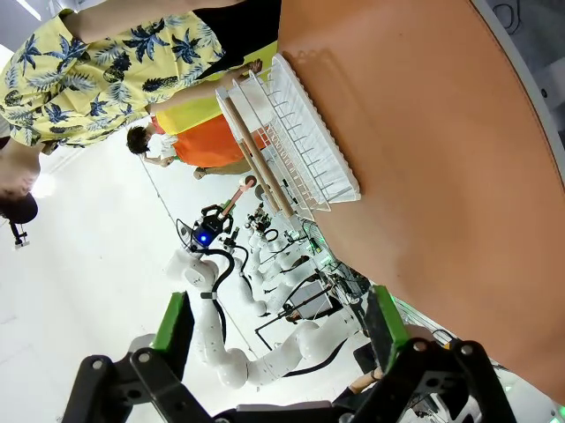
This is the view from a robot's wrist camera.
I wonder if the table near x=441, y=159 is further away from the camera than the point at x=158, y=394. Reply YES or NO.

YES.

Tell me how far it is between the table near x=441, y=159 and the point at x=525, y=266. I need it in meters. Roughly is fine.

0.14

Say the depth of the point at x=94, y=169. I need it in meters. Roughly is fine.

3.77

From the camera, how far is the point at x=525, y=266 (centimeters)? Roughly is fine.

23

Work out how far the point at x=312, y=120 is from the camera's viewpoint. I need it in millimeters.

547

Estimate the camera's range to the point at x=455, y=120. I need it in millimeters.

243

